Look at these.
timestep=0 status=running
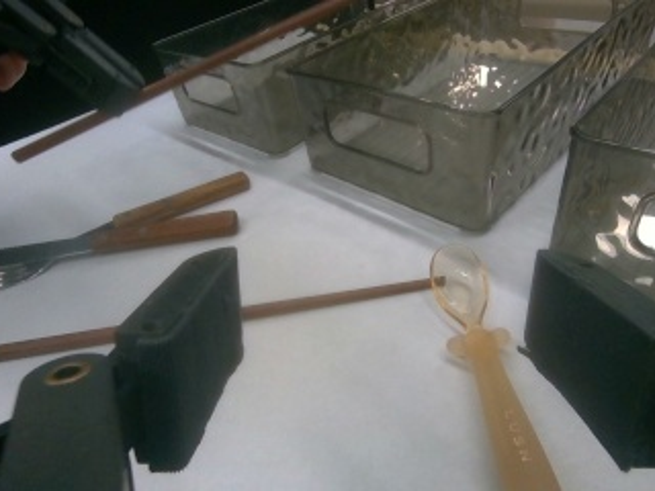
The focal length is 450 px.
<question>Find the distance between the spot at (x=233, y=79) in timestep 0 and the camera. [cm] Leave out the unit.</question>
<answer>34.0</answer>
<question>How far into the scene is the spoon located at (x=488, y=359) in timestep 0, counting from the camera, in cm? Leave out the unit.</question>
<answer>18.6</answer>
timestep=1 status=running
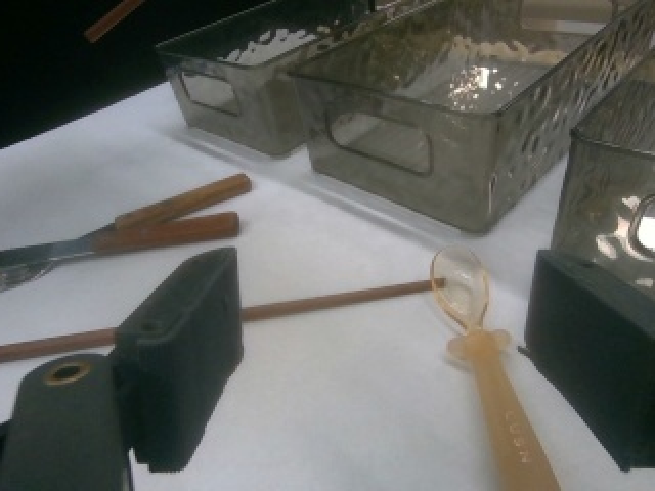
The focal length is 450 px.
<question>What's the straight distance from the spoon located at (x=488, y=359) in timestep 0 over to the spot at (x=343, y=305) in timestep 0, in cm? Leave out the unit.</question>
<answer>7.9</answer>
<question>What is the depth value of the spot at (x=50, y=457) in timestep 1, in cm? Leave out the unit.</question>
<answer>4.9</answer>
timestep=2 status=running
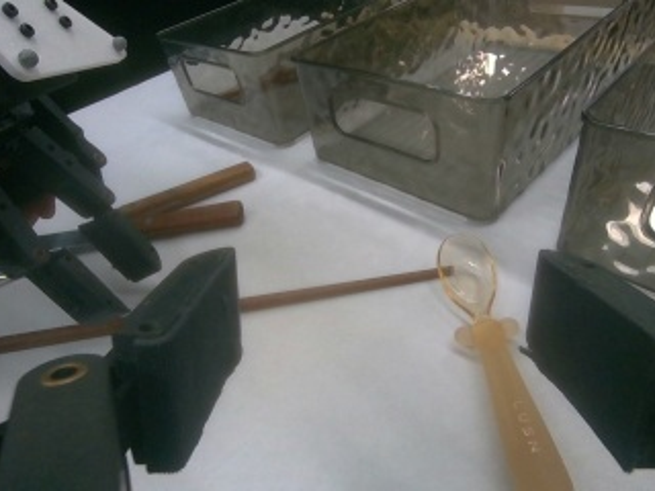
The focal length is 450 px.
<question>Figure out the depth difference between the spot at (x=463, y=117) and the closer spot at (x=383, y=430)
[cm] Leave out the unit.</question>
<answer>4.0</answer>
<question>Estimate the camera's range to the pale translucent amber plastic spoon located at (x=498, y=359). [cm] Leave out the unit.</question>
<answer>17.9</answer>
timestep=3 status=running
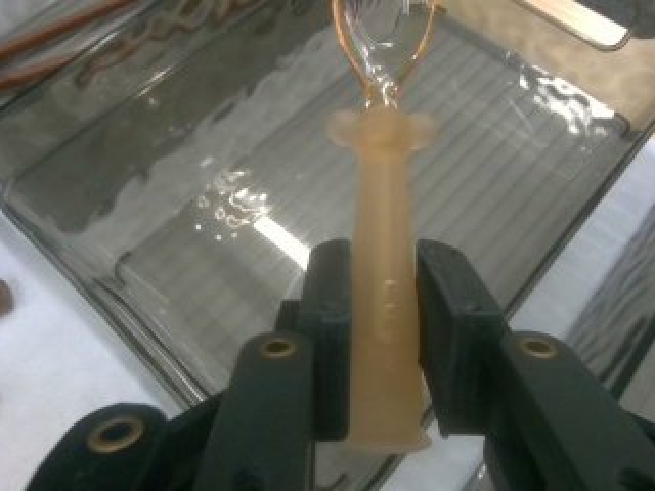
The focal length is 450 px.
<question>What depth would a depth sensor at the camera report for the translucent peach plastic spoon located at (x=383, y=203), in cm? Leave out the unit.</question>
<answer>8.7</answer>
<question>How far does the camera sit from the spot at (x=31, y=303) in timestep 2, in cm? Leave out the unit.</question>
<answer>27.5</answer>
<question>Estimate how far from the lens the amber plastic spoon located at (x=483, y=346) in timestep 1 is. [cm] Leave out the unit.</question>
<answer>19.1</answer>
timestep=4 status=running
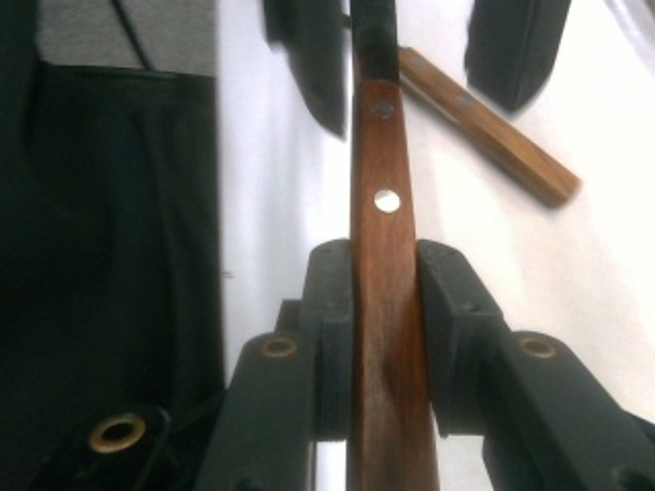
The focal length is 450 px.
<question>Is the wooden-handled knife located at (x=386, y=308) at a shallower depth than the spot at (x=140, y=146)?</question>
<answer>Yes.</answer>
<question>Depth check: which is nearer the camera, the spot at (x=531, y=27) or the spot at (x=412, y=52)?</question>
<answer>spot at (x=531, y=27)</answer>
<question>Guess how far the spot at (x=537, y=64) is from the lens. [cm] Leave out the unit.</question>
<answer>9.8</answer>
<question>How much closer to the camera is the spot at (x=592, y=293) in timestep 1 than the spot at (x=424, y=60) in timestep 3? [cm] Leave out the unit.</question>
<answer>19.2</answer>
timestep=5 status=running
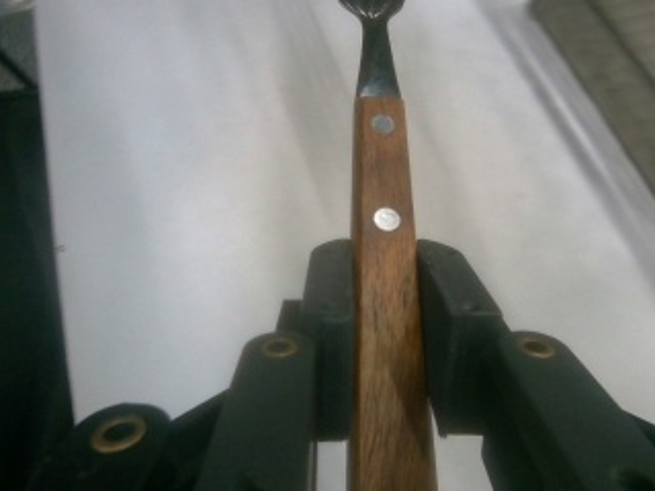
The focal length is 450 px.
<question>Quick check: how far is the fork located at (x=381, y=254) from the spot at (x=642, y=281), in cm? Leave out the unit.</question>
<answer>14.8</answer>
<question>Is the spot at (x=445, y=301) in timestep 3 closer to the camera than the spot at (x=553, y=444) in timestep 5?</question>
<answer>No.</answer>
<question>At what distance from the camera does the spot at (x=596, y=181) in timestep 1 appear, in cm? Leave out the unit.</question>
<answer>18.2</answer>
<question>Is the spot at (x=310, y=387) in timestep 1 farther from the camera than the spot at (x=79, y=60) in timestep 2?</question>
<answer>Yes.</answer>
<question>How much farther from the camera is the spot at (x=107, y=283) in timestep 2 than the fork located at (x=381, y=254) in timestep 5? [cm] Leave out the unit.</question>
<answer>18.8</answer>
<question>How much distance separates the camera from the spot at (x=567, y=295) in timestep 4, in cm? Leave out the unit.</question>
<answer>17.4</answer>
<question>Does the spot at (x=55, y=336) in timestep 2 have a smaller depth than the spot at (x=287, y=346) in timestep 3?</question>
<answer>No.</answer>
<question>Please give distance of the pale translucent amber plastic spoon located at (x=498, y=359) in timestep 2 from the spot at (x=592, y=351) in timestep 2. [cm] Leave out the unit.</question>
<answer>10.6</answer>
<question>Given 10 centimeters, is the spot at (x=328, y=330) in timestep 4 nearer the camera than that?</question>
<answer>Yes.</answer>
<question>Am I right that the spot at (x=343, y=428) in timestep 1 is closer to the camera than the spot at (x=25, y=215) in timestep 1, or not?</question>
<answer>Yes.</answer>
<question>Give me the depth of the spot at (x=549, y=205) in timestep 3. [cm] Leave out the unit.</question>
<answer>22.8</answer>
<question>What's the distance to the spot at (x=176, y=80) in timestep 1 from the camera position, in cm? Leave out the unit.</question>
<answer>41.0</answer>
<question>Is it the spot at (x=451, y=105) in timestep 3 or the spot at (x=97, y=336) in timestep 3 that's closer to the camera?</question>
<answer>spot at (x=97, y=336) in timestep 3</answer>
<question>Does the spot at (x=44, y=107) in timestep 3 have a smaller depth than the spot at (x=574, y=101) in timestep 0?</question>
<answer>Yes.</answer>
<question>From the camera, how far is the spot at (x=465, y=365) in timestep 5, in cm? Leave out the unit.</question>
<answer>7.2</answer>
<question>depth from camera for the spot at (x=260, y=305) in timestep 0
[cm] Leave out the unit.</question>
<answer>24.3</answer>
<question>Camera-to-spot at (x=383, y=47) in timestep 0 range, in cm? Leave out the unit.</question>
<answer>36.6</answer>
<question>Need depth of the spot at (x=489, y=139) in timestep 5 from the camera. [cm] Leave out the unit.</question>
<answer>20.1</answer>
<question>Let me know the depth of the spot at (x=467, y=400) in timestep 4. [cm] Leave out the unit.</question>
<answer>7.4</answer>
